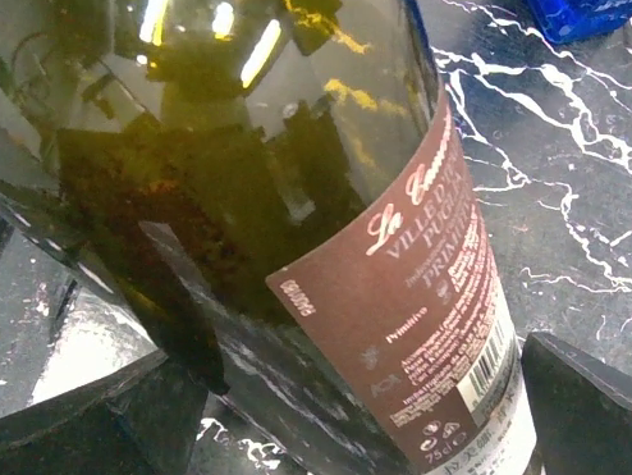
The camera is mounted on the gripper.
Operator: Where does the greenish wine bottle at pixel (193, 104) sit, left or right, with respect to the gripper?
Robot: left
